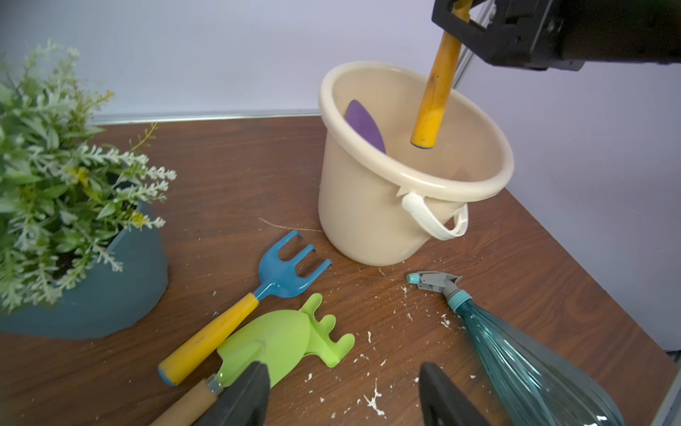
### From the wrist cam's point of view, where is the purple trowel relative to the gripper's aim, horizontally and vertically, in millimeters?
right: 23 millimetres, up: 68 millimetres

### gripper pushed 230 millimetres where it points... still short of the blue fork near (x=282, y=283)? (Y/N)
N

### Robot, how far forward along the gripper's axis is the purple trowel from your fingertips, in millimeters?
roughly 279 millimetres

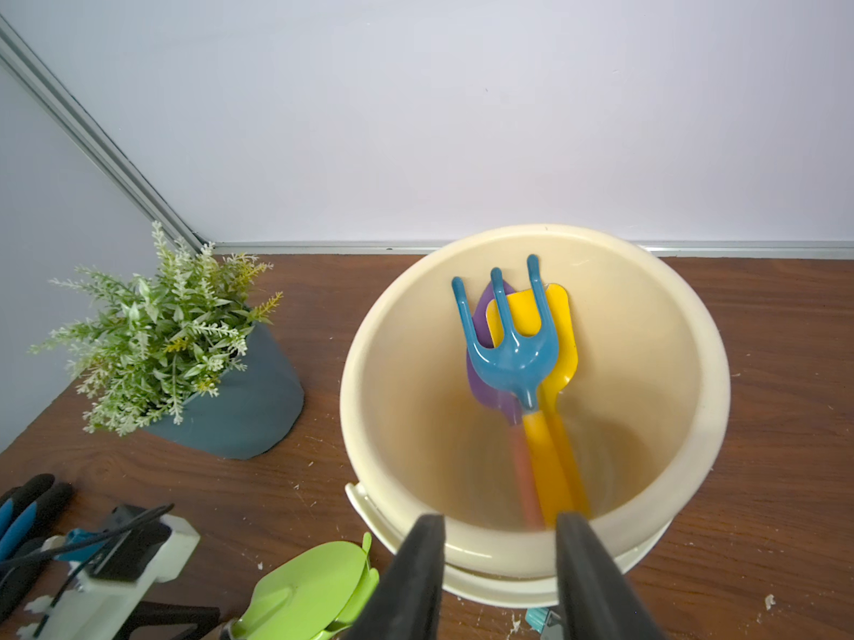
### gripper pushed 200 millimetres where it points... still short of the cream bucket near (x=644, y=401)? (Y/N)
N

### Robot, how far forward along the gripper's axis is the blue fork from your fingertips, in millimeters?
roughly 174 millimetres

